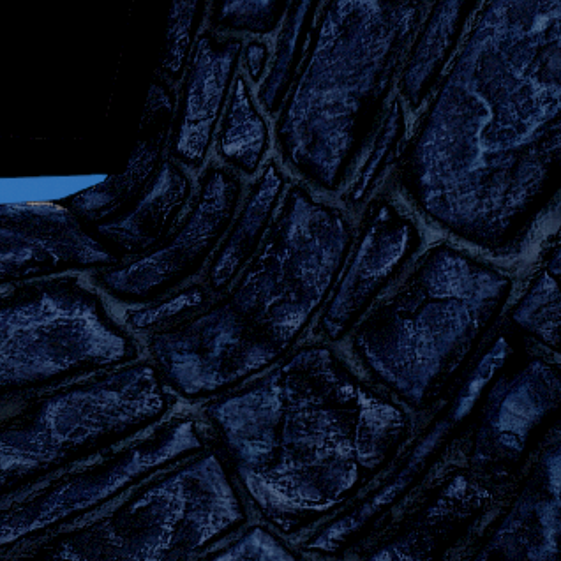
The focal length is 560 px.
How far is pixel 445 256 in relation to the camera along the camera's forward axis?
2288 millimetres

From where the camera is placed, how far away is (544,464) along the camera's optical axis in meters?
2.18

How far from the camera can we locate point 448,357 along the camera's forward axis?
2.36m

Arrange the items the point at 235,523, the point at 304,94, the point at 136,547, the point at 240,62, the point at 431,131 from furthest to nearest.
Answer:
the point at 240,62
the point at 304,94
the point at 431,131
the point at 235,523
the point at 136,547

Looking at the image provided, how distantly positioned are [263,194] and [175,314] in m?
0.77

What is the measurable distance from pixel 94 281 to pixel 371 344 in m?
1.44

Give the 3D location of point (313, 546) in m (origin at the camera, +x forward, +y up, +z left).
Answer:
(2.13, -0.98, -0.12)

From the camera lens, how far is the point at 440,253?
2300 mm

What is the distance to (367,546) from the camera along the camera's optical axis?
7.29 feet

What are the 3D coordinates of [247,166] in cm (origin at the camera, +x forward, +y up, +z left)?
(291, 60, 17)

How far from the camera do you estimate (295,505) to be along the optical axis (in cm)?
225

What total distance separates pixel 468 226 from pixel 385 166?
1.45ft

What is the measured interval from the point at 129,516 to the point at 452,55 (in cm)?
204

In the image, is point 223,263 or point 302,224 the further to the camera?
point 223,263

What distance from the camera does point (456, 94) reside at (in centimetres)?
214

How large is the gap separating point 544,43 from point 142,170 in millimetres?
2335

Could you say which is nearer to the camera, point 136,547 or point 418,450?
point 136,547

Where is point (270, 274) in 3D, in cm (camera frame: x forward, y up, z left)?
(291, 4, 5)

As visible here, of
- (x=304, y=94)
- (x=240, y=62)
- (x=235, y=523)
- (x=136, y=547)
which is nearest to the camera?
(x=136, y=547)

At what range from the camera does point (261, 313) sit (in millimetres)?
2906

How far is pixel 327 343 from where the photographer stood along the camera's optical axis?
2714 millimetres

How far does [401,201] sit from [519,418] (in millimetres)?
985

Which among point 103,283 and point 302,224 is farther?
point 103,283
